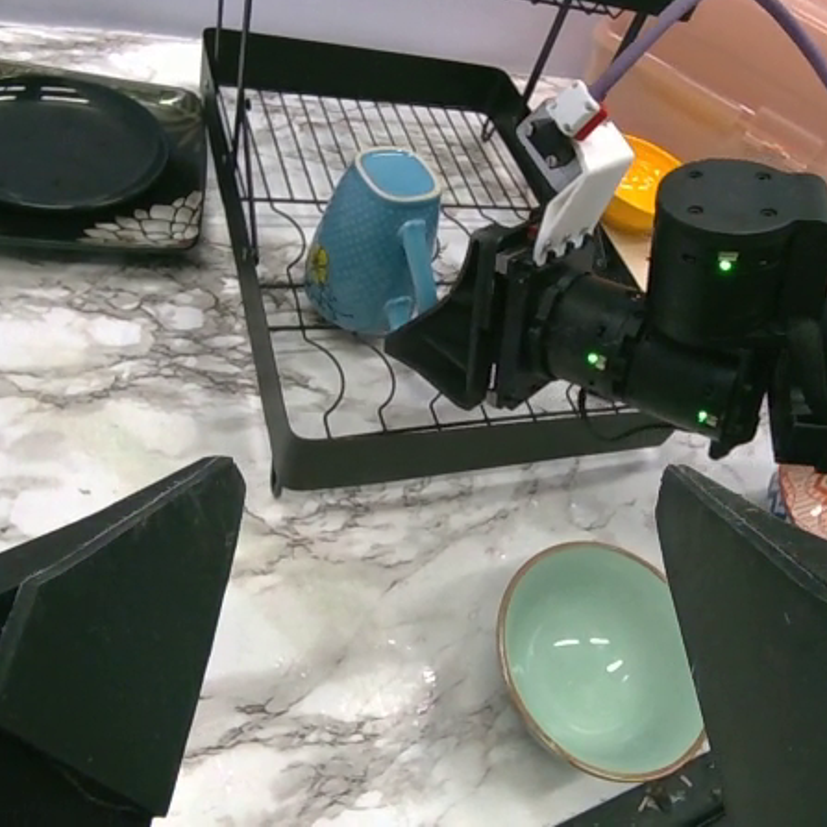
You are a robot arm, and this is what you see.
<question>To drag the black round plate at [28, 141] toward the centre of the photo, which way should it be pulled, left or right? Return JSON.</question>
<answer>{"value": "right"}</answer>
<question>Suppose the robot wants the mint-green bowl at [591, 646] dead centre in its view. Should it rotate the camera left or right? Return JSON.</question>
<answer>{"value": "right"}</answer>
